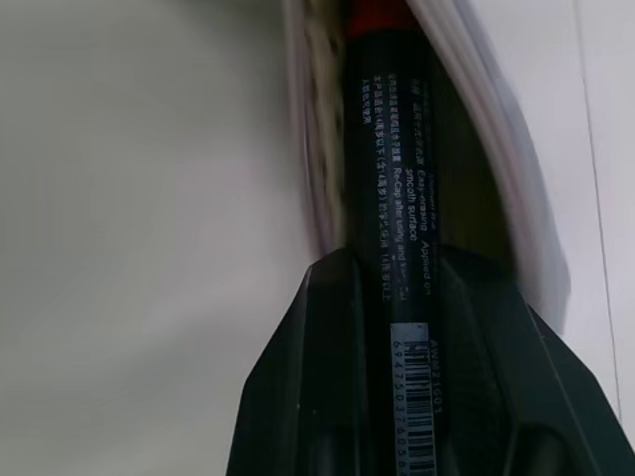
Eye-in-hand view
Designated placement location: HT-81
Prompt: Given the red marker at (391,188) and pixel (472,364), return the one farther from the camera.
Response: the red marker at (391,188)

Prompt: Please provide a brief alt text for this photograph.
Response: Black gripper jaws around a marker

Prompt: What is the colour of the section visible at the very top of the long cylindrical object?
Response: The section at the top is red.

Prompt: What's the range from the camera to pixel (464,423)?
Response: about 74 millimetres

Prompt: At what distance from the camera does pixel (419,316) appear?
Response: about 86 millimetres

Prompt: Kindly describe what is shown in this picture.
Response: Two black gripper jaws are positioned around a dark marker with a red end, printed text and a barcode, beside a pale curved edge and a light surface.

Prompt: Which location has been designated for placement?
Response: The designated placement location is HT-81.

